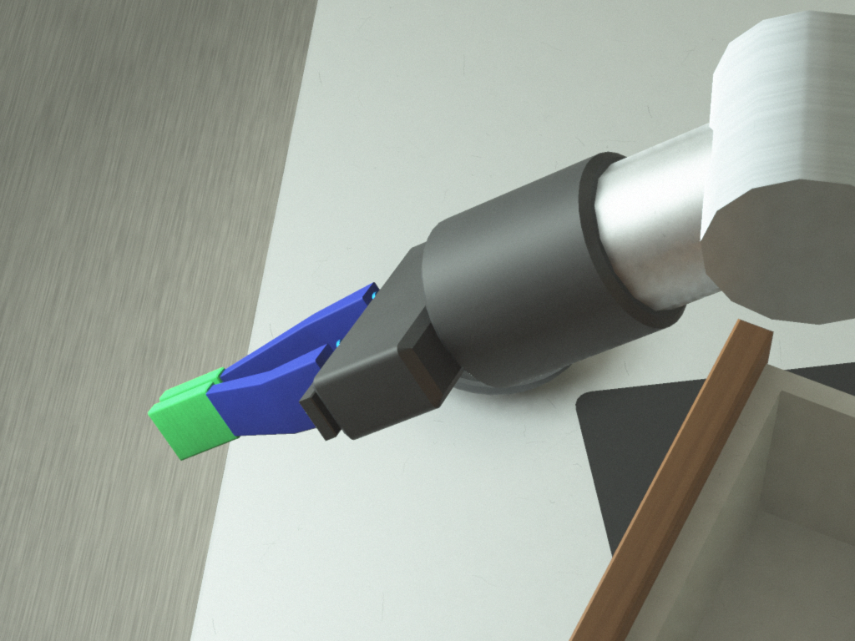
The camera's distance to the spot at pixel (503, 390) is greater than its distance to the spot at pixel (837, 122) by 540 millimetres.
The spot at pixel (817, 7) is at a depth of 1677 millimetres.
From where the picture was taken, the spot at pixel (531, 295) is about 982 millimetres away.
The distance separating the spot at pixel (455, 284) and the spot at pixel (837, 122) is roughly 154 millimetres.
The camera depth at the spot at pixel (455, 284) is 999 millimetres.
The spot at pixel (295, 295) and the spot at pixel (736, 522) differ in depth, and the closer of them is the spot at pixel (736, 522).
